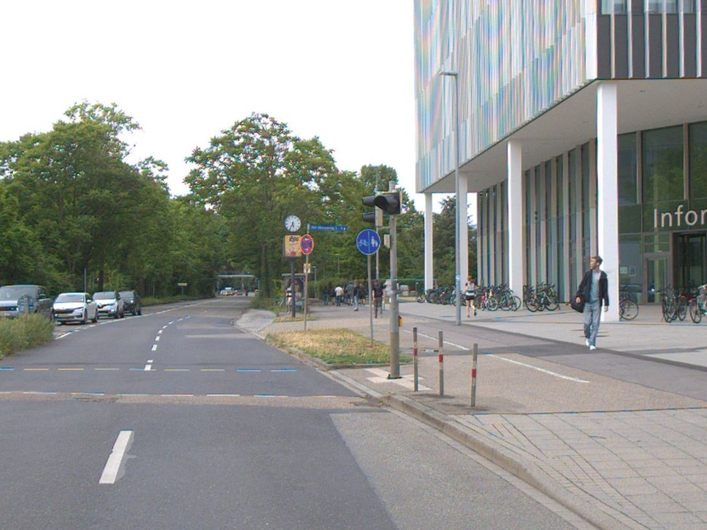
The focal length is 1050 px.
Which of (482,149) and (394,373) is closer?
(394,373)

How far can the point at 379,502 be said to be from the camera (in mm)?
7826

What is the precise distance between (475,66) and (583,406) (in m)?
46.7

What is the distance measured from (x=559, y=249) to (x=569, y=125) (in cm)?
1302

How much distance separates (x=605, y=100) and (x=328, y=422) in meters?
28.0

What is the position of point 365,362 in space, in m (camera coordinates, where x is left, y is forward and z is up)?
(-0.23, 21.46, -1.90)

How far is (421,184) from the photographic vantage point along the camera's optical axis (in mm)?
78656

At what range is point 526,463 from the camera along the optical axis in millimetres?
9106

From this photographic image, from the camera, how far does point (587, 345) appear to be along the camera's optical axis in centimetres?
2417

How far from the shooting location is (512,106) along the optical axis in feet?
162

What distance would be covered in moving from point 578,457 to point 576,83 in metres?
31.5

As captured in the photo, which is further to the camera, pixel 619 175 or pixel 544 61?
pixel 544 61

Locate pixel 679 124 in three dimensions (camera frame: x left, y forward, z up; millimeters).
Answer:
(-14741, 49292, 6031)

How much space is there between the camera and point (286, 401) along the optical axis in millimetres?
14917

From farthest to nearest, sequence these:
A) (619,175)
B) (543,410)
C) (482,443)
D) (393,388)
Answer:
(619,175) → (393,388) → (543,410) → (482,443)

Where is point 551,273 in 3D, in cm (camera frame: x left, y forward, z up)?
(-1104, 6016, -50)

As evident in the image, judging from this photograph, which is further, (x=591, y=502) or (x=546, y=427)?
(x=546, y=427)

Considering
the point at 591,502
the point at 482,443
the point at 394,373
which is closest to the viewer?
the point at 591,502

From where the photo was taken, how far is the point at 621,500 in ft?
25.6

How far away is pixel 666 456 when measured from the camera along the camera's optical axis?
927 cm

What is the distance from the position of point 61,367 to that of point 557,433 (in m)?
13.0

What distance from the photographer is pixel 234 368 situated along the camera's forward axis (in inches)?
844

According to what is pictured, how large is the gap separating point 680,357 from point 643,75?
19.4 m
